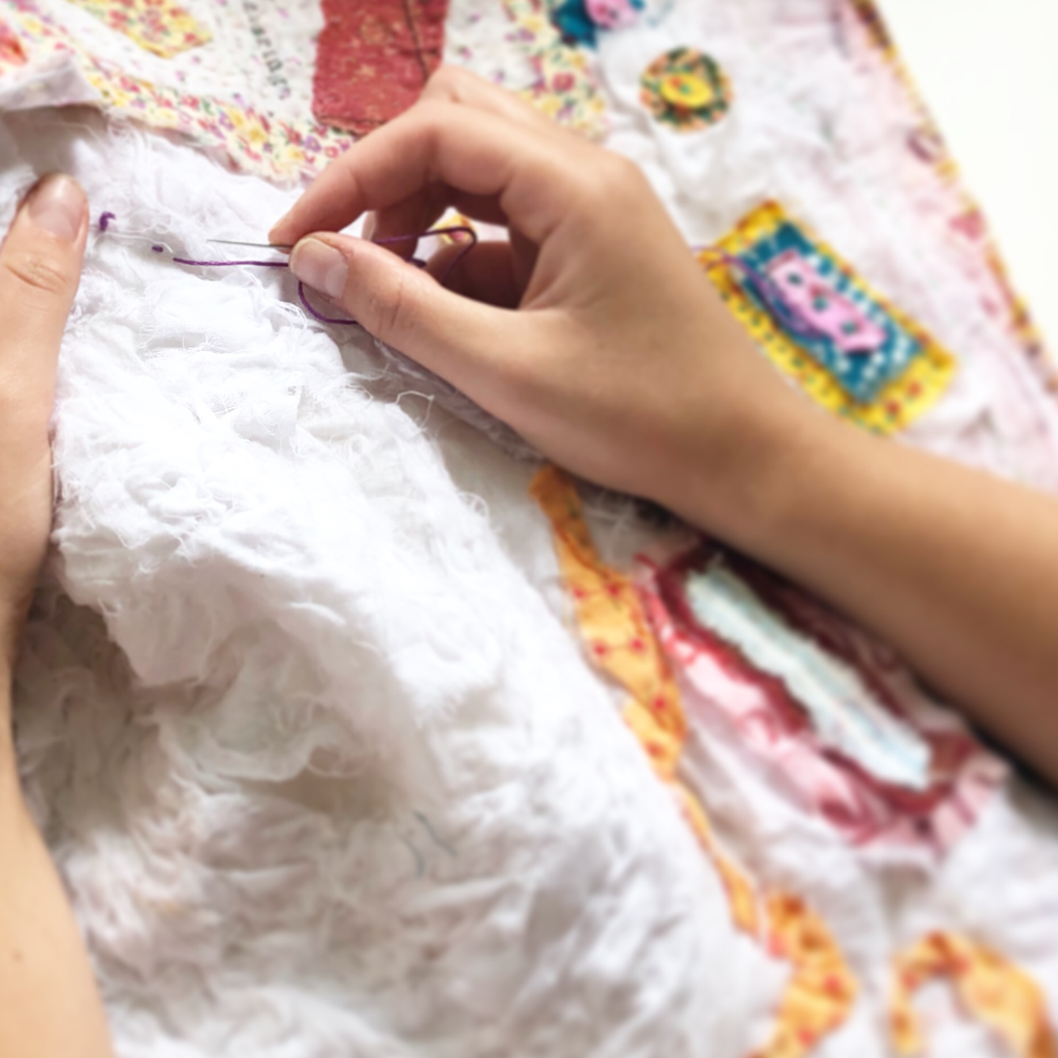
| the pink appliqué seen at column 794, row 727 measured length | 0.079 metres |
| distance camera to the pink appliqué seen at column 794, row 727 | 0.304 metres |
